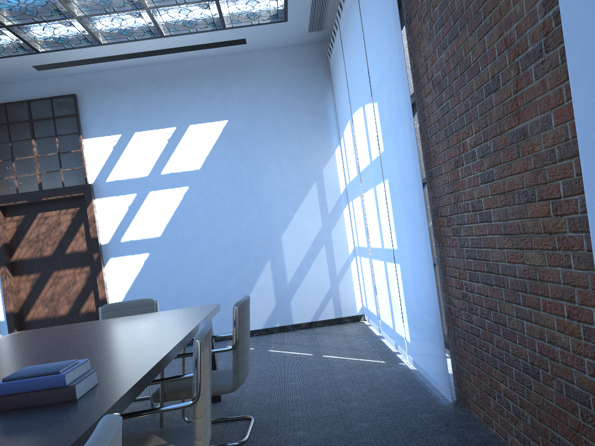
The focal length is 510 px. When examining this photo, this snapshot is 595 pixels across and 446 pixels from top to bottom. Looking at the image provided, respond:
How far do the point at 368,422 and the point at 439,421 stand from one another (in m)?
0.46

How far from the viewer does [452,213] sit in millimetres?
3156

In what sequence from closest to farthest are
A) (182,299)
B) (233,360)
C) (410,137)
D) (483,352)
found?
(483,352) < (233,360) < (410,137) < (182,299)

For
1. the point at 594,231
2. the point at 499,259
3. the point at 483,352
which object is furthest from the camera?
the point at 483,352

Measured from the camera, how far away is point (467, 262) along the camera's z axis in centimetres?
301

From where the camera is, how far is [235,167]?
23.8ft

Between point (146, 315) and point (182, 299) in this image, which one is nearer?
point (146, 315)

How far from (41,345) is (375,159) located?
323 centimetres

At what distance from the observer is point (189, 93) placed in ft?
23.8

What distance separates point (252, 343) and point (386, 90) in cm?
392

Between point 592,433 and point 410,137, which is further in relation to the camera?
point 410,137

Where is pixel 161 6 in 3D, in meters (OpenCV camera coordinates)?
(-1.48, -2.60, 5.63)

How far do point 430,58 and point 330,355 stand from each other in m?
3.31

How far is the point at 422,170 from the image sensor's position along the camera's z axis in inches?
211

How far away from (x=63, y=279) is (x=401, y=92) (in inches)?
222

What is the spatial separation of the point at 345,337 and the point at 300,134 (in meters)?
2.91

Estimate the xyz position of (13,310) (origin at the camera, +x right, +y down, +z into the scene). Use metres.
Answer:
(-3.94, 0.93, 7.14)

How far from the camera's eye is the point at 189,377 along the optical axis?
2.71 metres

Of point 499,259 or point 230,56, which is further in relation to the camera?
point 230,56

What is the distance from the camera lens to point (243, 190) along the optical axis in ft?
23.9

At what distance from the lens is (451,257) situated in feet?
10.8

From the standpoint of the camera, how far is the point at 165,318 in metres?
3.94

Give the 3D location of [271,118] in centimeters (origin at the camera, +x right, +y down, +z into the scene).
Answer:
(-37, -177, 727)
